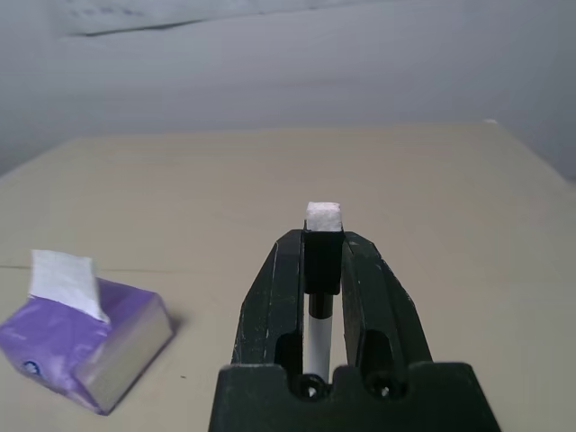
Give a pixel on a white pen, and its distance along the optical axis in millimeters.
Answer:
(322, 270), 127 millimeters

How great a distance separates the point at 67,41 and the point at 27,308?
1.381 m

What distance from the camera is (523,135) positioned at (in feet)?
4.279

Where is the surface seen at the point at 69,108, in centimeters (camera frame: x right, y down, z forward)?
(-89.8, -45.6, 150.2)

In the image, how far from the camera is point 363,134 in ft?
3.058

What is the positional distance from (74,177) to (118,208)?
0.255 m

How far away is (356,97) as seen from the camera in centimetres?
131.0

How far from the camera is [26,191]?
2.587 feet

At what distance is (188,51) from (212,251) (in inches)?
41.28

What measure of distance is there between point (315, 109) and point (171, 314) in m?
1.100

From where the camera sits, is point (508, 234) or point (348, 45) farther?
point (348, 45)

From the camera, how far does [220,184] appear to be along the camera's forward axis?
0.728 m

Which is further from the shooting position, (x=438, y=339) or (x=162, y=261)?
(x=162, y=261)

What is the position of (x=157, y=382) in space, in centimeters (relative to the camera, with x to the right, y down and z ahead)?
(-11.9, 16.1, 34.2)

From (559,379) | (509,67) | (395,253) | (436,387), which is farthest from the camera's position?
(509,67)

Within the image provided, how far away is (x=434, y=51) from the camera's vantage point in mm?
1199

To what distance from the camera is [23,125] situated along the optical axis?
1.588m

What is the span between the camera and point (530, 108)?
1.258m
